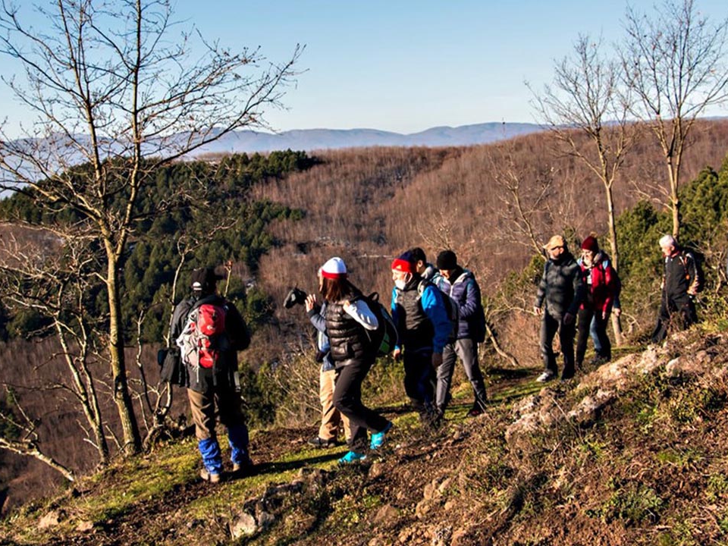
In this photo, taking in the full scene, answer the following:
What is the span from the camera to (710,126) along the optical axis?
1986 centimetres

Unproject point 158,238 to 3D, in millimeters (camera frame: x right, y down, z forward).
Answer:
(-3196, -535, 10687)

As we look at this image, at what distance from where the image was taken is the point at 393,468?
17.2 feet

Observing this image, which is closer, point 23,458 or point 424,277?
point 424,277

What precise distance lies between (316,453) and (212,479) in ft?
3.39

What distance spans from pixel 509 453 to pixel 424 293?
5.93ft

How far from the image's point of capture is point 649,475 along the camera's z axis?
387 cm

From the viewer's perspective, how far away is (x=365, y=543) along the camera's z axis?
414cm

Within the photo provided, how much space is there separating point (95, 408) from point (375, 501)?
262 inches

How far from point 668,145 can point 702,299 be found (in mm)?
11802

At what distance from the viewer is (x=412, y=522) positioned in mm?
4281

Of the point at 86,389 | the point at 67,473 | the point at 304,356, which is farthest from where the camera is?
the point at 304,356

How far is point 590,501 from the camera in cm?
380

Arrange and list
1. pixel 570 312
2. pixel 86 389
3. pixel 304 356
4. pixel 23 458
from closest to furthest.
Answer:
pixel 570 312, pixel 86 389, pixel 304 356, pixel 23 458

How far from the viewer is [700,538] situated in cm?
330

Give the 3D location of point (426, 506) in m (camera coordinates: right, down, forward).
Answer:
(0.39, 1.47, 4.43)

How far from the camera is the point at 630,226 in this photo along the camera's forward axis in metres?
26.0

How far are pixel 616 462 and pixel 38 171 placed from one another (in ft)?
23.2

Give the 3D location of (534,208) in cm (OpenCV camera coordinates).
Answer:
(496, -187, 2064)

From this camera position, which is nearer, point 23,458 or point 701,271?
point 701,271

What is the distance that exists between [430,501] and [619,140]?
1612 cm

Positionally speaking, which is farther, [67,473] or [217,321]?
[67,473]

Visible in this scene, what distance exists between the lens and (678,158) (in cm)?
1887
